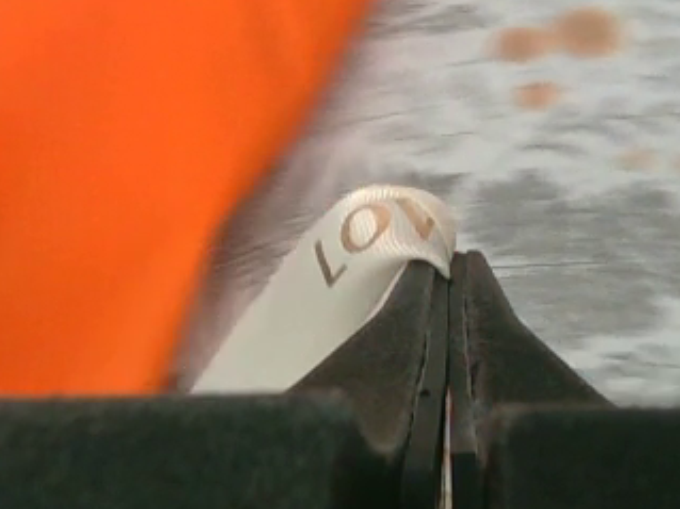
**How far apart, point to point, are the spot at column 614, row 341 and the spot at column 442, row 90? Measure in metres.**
About 0.173m.

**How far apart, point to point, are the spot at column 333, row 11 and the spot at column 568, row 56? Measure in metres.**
About 0.136m.

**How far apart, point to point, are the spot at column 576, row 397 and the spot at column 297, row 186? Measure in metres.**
About 0.379m.

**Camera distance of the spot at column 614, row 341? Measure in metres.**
About 0.385m.

